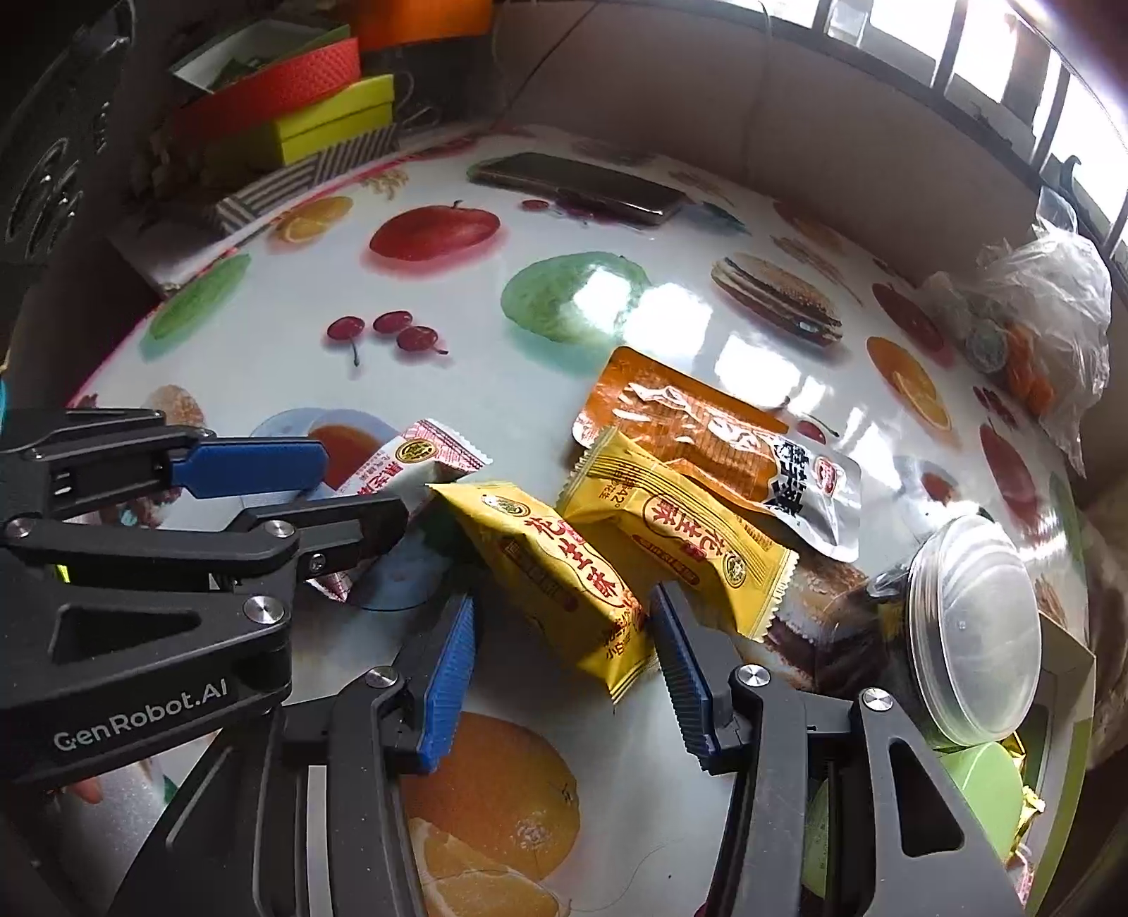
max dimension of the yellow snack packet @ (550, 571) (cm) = 6.9
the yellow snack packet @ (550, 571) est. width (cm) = 2.5
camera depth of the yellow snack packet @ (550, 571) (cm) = 10.3
